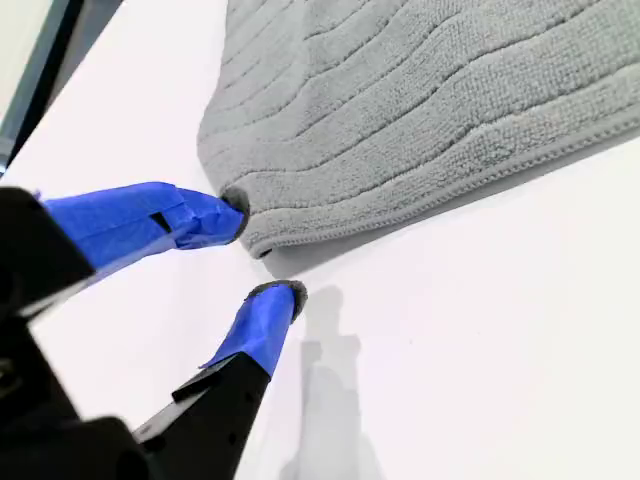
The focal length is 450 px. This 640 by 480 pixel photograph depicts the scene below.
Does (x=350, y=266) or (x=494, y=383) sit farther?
(x=350, y=266)

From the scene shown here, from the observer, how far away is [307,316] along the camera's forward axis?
0.558 feet

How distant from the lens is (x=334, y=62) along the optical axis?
0.665 feet

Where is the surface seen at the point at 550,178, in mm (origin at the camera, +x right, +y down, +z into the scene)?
(62, -17, 124)

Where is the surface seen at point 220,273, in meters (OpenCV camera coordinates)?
(-0.048, 0.016, 0.209)

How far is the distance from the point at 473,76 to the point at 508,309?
77 mm

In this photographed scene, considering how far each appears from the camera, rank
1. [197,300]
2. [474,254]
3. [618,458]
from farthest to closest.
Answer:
[197,300], [474,254], [618,458]

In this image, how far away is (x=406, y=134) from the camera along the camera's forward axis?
0.162 metres

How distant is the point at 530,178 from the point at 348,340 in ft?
0.251

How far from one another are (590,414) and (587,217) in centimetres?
4.7

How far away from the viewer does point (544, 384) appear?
110 mm

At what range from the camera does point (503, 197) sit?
132 mm

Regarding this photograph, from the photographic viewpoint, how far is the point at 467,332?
12.7cm

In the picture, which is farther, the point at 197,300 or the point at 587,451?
the point at 197,300

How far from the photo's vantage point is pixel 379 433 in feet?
0.447

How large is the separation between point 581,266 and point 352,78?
121 mm

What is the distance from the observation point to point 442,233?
14.2cm

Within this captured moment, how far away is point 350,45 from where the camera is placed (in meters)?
0.200

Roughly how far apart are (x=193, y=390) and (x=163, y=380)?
0.434ft

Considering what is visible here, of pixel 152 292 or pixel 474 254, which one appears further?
pixel 152 292

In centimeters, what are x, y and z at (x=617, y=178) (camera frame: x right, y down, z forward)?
(7.3, -1.5, 11.3)

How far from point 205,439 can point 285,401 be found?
87mm

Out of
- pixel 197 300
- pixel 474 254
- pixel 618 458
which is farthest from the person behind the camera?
pixel 197 300
